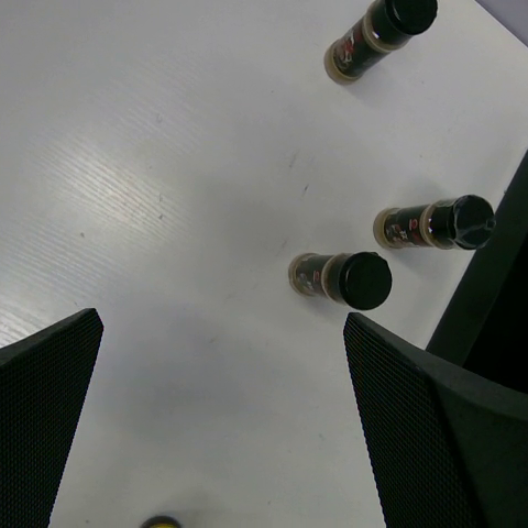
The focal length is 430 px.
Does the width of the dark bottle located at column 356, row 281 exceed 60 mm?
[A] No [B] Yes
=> [A]
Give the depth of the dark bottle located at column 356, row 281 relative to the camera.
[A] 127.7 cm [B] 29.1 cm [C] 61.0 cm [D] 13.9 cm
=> [B]
